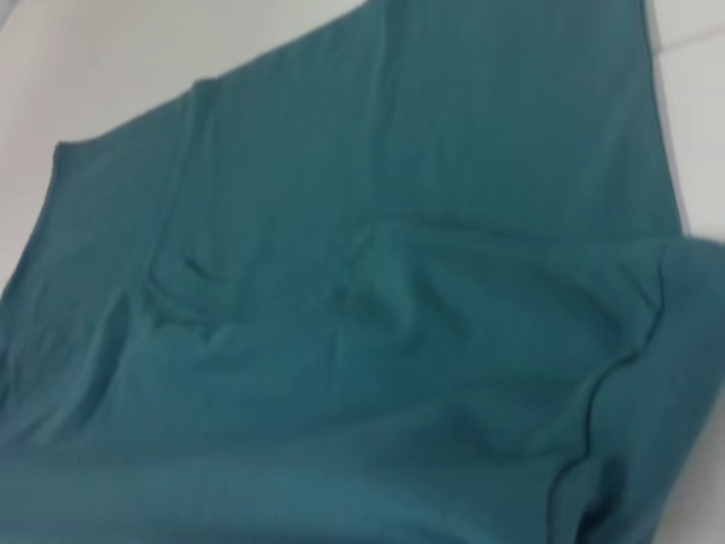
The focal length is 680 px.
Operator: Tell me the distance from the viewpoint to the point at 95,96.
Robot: 27.8 in
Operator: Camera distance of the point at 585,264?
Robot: 11.7 in
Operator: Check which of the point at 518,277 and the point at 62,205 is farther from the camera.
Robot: The point at 62,205
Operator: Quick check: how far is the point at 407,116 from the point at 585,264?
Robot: 6.5 in
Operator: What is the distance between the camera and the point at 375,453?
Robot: 11.8 in
